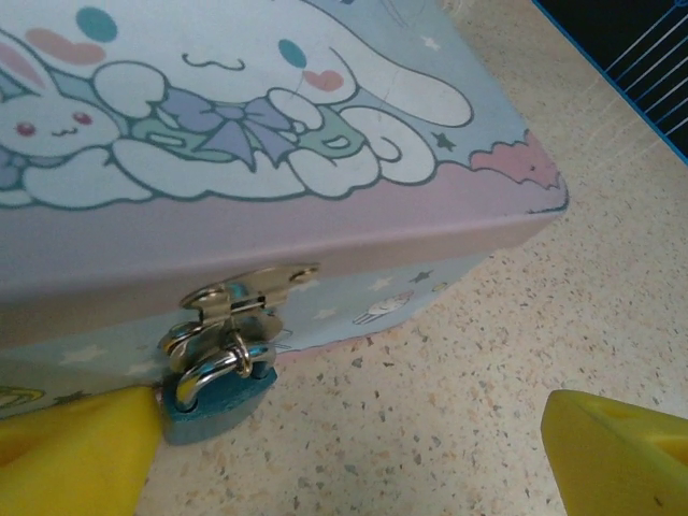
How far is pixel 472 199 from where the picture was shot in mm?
84

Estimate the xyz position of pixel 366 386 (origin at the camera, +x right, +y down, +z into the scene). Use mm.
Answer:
(7, 42, 136)

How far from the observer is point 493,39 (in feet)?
1.257

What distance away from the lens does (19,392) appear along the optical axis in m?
0.067

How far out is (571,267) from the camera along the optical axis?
9.07 inches

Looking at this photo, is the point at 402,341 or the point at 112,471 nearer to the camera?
the point at 112,471

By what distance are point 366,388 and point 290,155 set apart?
91 mm

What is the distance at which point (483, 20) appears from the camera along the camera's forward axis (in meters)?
0.400

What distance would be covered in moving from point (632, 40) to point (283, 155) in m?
0.621

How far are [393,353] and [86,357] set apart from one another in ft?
0.338

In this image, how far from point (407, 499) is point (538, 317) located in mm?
110

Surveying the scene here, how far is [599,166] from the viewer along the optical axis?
1.078ft

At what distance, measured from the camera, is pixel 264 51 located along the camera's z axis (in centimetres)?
8.0

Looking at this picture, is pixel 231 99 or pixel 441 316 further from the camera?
pixel 441 316

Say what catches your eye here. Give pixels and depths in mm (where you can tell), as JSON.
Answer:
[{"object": "padlock", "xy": [214, 399], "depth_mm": 86}, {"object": "silver hasp", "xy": [243, 297]}, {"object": "table", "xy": [483, 367], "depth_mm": 163}, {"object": "pale blue cartoon tin", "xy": [323, 140], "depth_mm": 74}]

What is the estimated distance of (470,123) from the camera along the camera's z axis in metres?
0.100

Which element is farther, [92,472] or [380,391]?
[380,391]

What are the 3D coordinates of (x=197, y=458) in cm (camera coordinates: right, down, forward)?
(-3.7, 5.1, 10.5)
